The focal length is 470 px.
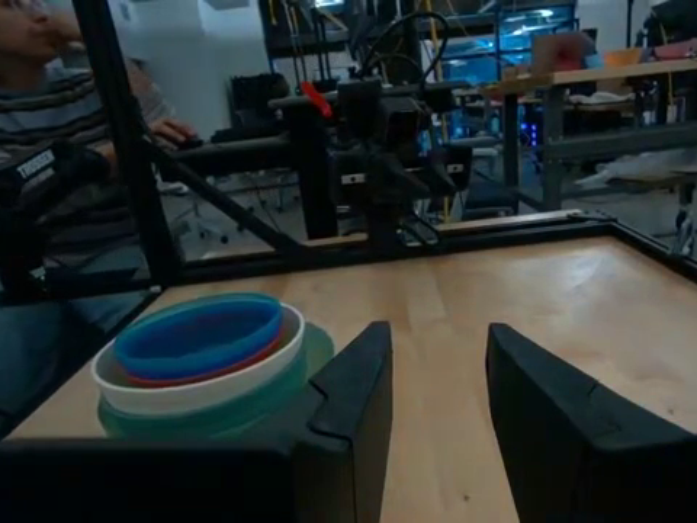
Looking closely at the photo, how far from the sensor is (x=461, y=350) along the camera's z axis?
0.469m

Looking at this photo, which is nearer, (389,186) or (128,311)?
(389,186)

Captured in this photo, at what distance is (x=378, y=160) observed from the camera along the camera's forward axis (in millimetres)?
563

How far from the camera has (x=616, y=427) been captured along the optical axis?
57mm

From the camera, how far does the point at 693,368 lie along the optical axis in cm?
38.6

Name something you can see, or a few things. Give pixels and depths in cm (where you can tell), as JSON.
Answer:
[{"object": "striped sleeve", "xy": [6, 116]}, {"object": "light blue bowl", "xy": [198, 333], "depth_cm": 38.6}]

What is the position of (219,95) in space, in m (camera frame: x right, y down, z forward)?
(-1.095, -1.429, 4.129)

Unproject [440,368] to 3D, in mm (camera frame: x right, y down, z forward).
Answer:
(89, 102, 445)

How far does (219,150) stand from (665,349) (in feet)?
3.030

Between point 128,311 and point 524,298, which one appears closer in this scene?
point 524,298

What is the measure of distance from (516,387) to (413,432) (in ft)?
1.014

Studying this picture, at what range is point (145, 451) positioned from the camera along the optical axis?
0.123 feet

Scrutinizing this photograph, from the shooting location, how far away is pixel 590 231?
75.1 centimetres

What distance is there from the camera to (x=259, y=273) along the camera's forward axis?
2.592 feet

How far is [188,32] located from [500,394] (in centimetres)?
454.5

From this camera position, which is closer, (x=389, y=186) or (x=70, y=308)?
(x=389, y=186)

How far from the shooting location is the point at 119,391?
29.7 centimetres

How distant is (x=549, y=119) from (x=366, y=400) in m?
2.240
